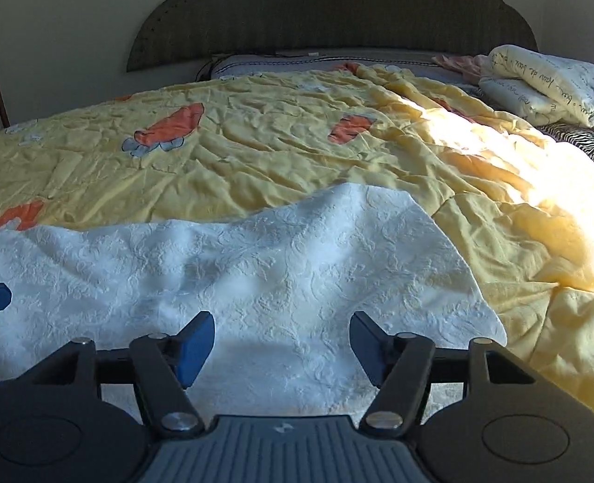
[request] In three-dimensional space, how far apart are the yellow quilt near x=287, y=149 and the white pants near x=240, y=261 (centimetres)? A rough figure will do. Leave out the unit.
[reply] 21
[request] From where the camera stands, is the white pants near x=240, y=261 or the yellow quilt near x=287, y=149 closer?
[reply] white pants
[request] From the camera's point of view, which is nearer: pixel x=286, y=52 or pixel x=304, y=112?
[reply] pixel x=304, y=112
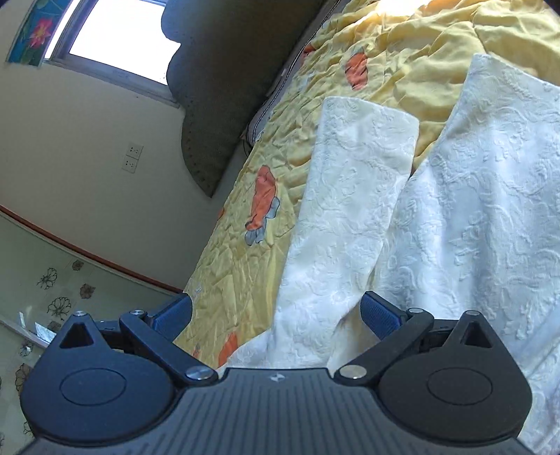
[request] In three-dimensional space, how far apart are pixel x=168, y=45 and pixel x=195, y=272 (centimetres)? A rough figure will do. Leave out the unit.
[reply] 126
[request] From where the camera stands, is pixel x=264, y=282 or pixel x=157, y=53 closer?
[reply] pixel x=264, y=282
[request] From the camera's point of view, which is nearer: pixel x=203, y=46 or pixel x=402, y=353?
[reply] pixel x=402, y=353
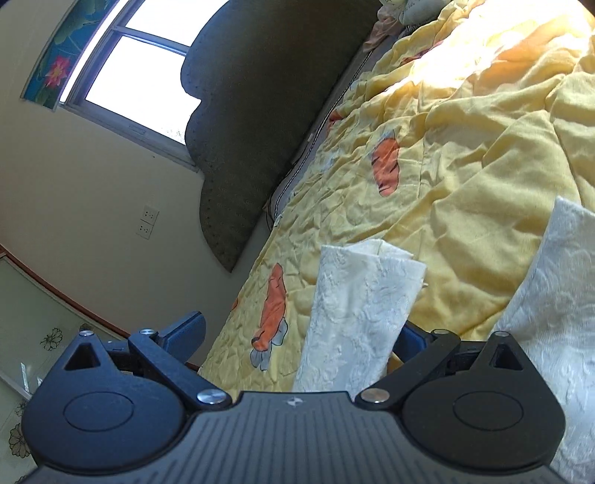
[request] In three-dimensional space, how far apart are pixel x=388, y=142 and pixel x=200, y=251 (centimetres)? A rough figure will do. Leave out the unit.
[reply] 129
[request] From where the camera stands, is pixel x=157, y=82 or pixel x=388, y=142 closer?
[reply] pixel x=388, y=142
